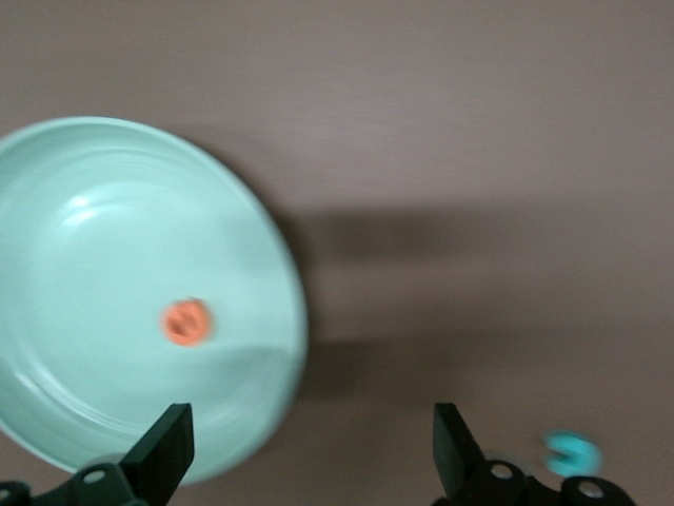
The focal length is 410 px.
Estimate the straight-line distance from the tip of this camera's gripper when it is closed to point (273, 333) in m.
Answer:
0.060

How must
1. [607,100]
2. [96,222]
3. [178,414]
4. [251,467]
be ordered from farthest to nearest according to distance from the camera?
[251,467]
[96,222]
[607,100]
[178,414]

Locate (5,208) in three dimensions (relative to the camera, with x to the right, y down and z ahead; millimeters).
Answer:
(-175, -26, 211)

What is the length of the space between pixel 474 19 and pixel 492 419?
20.9 centimetres

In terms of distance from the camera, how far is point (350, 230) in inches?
8.48

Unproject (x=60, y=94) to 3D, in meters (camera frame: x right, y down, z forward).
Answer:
(-0.148, -0.086, 0.214)

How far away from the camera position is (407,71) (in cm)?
20.0

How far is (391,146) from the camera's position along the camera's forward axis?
20.6 centimetres

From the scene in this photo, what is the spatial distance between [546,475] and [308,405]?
0.143 m

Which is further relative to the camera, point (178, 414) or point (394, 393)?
point (394, 393)

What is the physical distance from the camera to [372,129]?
0.205 meters

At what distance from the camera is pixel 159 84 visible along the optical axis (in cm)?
20.9

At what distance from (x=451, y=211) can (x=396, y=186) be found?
1.23 inches

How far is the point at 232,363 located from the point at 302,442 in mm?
65

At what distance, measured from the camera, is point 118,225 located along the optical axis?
0.216 m

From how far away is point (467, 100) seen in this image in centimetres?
20.0

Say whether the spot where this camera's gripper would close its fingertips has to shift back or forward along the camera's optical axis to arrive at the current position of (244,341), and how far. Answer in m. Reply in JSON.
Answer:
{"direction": "forward", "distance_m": 0.058}

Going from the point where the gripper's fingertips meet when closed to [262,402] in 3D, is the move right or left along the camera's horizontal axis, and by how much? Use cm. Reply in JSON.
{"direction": "left", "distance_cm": 3.1}

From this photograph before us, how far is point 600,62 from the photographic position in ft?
0.632

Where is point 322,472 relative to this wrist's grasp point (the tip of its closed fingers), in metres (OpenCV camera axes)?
(0.000, 0.067, 0.079)

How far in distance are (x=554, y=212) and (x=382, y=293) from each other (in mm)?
97

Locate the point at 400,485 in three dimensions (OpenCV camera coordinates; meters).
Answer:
(0.036, 0.136, 0.241)

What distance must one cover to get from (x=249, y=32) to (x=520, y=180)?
0.508ft

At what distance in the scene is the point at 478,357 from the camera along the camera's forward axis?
0.224 m

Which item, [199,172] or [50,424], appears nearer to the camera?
[199,172]

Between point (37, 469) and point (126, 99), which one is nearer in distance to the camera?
point (126, 99)

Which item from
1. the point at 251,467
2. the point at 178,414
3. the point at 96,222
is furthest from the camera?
the point at 251,467
